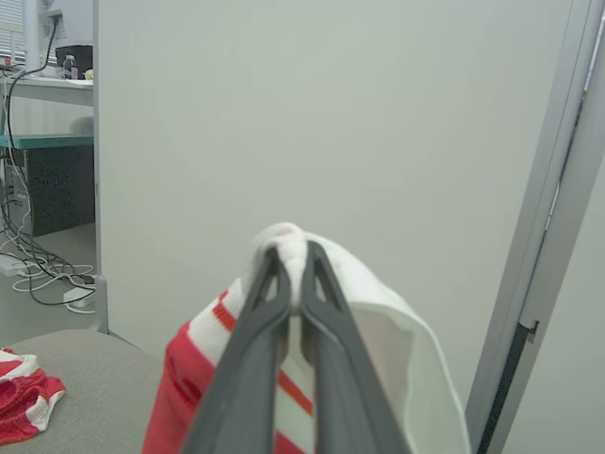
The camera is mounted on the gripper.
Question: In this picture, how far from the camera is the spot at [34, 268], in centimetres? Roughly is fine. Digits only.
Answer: 165

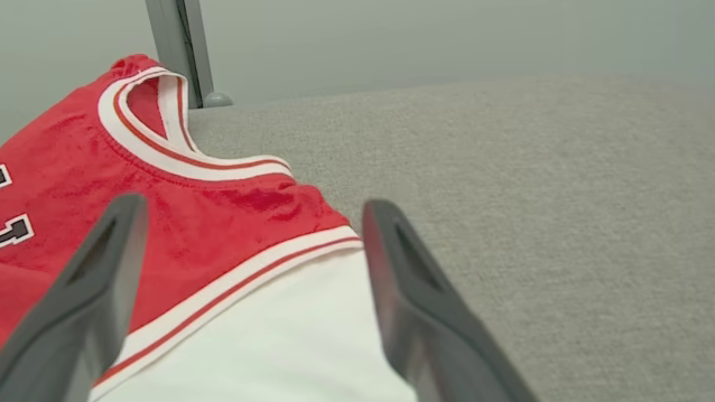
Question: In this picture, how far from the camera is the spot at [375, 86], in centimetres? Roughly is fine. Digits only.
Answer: 71

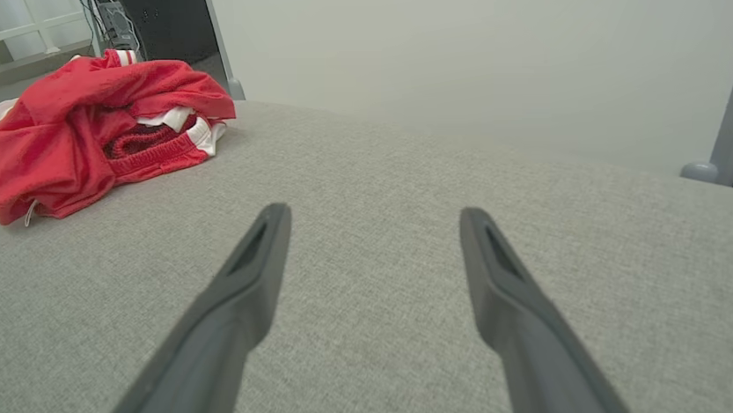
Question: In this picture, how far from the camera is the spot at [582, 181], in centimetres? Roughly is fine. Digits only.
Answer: 30

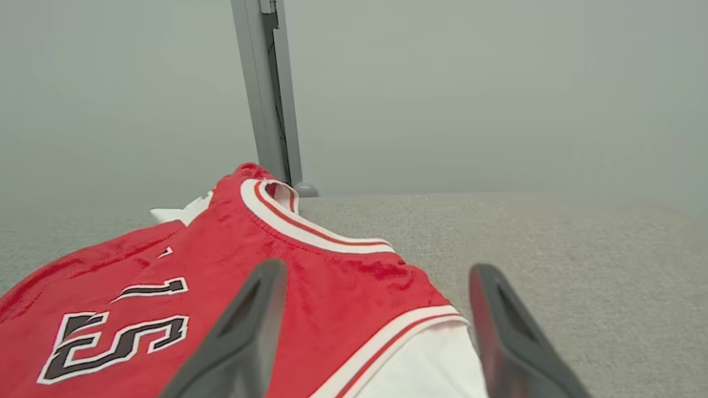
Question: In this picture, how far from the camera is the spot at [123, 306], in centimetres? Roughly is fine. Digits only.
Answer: 25

